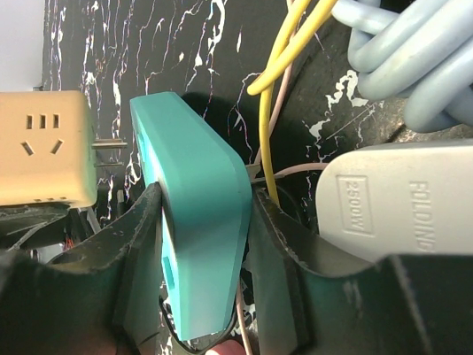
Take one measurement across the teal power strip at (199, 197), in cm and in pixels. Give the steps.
Physical size ≈ 12.8 cm
Edges: (179, 96), (226, 325)
Apparent size = √((226 - 179)² + (325 - 96)²) = 234 px
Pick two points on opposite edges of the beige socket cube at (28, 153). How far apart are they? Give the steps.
Physical size ≈ 5.7 cm
Edges: (28, 92), (28, 203)
Apparent size = 203 - 92 = 111 px
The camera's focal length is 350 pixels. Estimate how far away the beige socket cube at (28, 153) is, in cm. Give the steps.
Depth = focal length · physical size / apparent size = 350 · 5.7 / 111 = 18.0 cm
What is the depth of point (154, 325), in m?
0.106
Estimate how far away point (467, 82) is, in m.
0.067
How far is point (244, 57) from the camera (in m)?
0.183
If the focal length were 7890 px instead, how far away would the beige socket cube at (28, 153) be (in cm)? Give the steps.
Depth = focal length · physical size / apparent size = 7890 · 5.7 / 111 = 405.2 cm
